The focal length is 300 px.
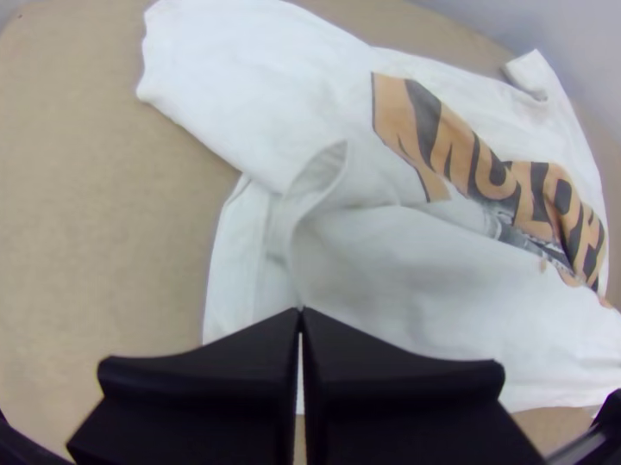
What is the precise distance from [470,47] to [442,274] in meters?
0.289

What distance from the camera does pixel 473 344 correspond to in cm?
15.4

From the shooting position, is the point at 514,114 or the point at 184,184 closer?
the point at 184,184

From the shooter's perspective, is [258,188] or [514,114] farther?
[514,114]

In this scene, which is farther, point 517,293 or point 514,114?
point 514,114

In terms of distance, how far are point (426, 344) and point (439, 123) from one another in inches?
5.61

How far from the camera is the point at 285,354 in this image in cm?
6.0

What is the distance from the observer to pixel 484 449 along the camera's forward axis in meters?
0.029

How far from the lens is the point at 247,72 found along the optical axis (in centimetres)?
16.4

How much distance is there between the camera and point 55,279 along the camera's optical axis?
143 mm

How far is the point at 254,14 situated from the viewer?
6.63 inches

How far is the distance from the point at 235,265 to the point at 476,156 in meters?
0.178

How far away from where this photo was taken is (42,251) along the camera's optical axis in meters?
0.143

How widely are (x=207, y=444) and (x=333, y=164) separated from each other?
0.458ft

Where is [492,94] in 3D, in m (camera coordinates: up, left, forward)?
(0.142, -0.188, 0.239)

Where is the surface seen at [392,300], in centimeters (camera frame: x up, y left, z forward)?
(-3.6, -4.5, 15.4)

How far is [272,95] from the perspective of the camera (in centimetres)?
16.2

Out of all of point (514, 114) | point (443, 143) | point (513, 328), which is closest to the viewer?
point (513, 328)

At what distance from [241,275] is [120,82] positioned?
17.6 cm

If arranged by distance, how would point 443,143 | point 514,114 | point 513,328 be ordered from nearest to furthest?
point 513,328 → point 443,143 → point 514,114

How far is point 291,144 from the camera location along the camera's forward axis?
0.525 ft

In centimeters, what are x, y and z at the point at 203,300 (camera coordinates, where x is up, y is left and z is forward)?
(-4.0, 6.3, 16.4)
